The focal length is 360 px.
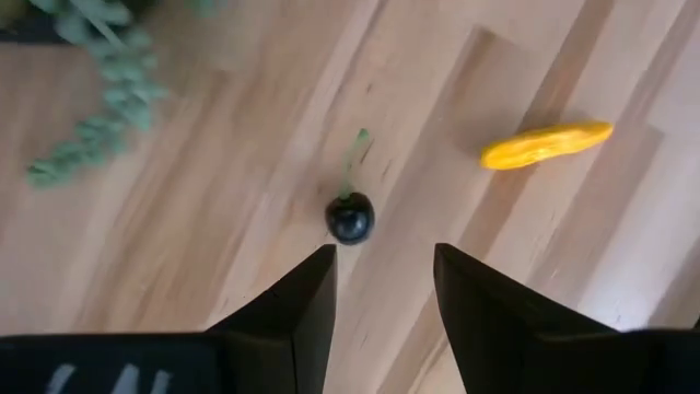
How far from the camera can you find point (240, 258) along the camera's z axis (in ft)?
0.608

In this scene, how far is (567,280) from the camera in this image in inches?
7.45

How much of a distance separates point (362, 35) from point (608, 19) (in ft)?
0.394

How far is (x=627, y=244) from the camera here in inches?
7.35

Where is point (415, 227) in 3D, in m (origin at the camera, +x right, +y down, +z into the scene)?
(0.030, 0.015, 0.184)

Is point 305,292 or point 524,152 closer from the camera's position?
point 305,292

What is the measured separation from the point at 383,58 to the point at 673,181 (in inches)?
6.41

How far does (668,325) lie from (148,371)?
0.838 feet

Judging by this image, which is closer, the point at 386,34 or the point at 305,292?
the point at 305,292

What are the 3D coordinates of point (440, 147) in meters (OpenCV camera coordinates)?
(0.042, -0.025, 0.178)

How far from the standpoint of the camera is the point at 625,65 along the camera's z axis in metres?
0.174

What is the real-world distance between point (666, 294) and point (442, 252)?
176mm

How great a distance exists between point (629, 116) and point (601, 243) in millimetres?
67

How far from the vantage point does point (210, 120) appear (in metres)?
0.175

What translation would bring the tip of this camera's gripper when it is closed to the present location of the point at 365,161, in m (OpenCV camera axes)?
(-0.006, -0.037, 0.070)

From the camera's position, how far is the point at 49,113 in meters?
0.172

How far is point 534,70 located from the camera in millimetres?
173

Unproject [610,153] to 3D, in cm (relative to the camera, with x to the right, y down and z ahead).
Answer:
(13.0, -2.2, 18.0)

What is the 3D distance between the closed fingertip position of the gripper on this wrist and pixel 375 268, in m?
0.080

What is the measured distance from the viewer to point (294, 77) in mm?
173

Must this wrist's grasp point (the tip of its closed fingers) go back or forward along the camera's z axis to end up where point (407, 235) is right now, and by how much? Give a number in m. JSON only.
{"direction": "forward", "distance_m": 0.076}

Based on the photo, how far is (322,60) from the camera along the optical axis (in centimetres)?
17.2

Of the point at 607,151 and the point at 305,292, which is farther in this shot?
the point at 607,151

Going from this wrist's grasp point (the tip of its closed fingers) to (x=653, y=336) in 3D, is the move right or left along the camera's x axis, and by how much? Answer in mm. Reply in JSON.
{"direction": "right", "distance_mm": 20}

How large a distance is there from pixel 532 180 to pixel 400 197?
0.224 feet
